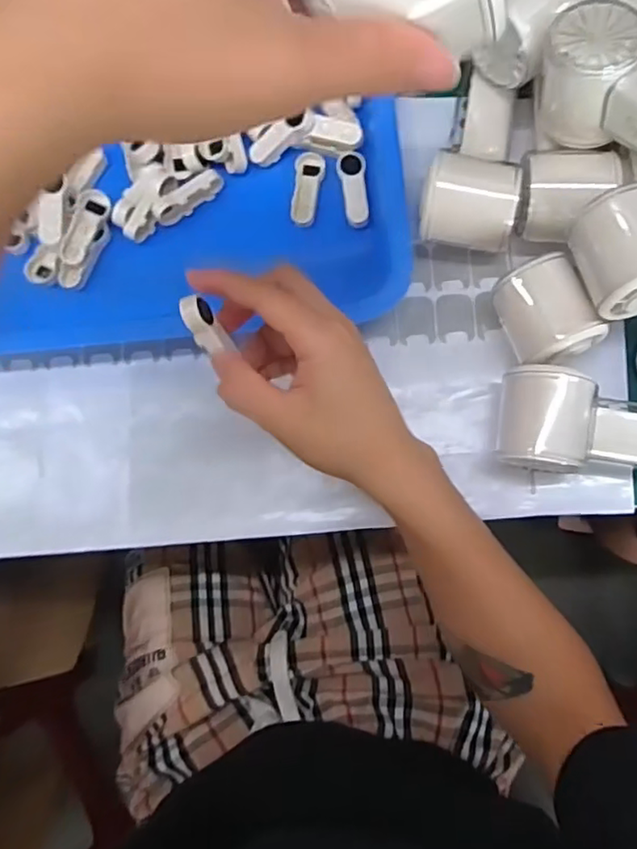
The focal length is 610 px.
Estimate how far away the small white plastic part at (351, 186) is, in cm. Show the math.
Edge pixels: (349, 153), (356, 228)
True size ≈ 5.2 cm
Size in the image = √((356 - 349)² + (228 - 153)²) = 75 px
Distance from the camera = focal length × true size / size in the image = 610 × 5.2 / 75 = 42.3 cm
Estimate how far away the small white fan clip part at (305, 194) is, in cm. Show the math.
Edge pixels: (311, 152), (303, 227)
True size ≈ 5.1 cm
Size in the image = √((311 - 303)² + (227 - 152)²) = 75 px
Distance from the camera = focal length × true size / size in the image = 610 × 5.1 / 75 = 41.5 cm
